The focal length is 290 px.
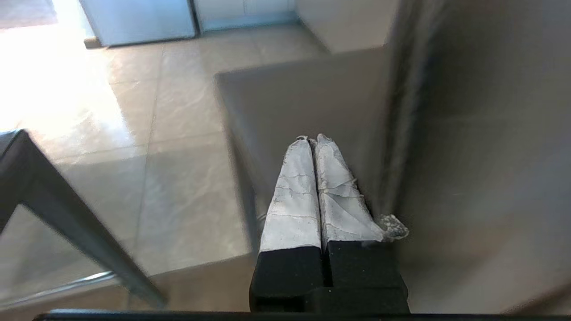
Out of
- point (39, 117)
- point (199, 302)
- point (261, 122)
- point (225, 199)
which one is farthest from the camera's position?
point (39, 117)

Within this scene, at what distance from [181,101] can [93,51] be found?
3.113 feet

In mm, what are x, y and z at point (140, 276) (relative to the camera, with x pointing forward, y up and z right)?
(620, -239, -311)

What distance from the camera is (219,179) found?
3.430 feet

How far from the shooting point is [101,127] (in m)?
1.28

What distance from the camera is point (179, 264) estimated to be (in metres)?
0.82

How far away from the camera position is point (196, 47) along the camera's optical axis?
1843mm

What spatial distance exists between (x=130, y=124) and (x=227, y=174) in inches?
22.62

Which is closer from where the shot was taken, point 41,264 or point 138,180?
point 41,264

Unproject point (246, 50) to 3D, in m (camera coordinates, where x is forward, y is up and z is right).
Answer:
(1.793, 0.710, -0.244)

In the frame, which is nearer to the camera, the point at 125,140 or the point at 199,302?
the point at 199,302

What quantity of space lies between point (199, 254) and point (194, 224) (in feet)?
0.37

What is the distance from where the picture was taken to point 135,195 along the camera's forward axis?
1.00m

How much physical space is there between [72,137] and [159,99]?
0.41 m

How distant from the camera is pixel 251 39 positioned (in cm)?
190.8

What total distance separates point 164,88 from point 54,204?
122.1cm

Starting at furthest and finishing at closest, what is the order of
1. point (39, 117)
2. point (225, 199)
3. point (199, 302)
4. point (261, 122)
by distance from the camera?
1. point (39, 117)
2. point (225, 199)
3. point (199, 302)
4. point (261, 122)

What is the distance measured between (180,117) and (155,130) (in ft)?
0.41

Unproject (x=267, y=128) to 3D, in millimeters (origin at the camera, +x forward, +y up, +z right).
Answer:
(305, 38, -19)

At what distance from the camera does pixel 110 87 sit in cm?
152.1

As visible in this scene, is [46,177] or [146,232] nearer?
[46,177]

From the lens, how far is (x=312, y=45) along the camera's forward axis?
180.8cm

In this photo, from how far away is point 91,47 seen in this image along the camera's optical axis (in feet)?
6.17
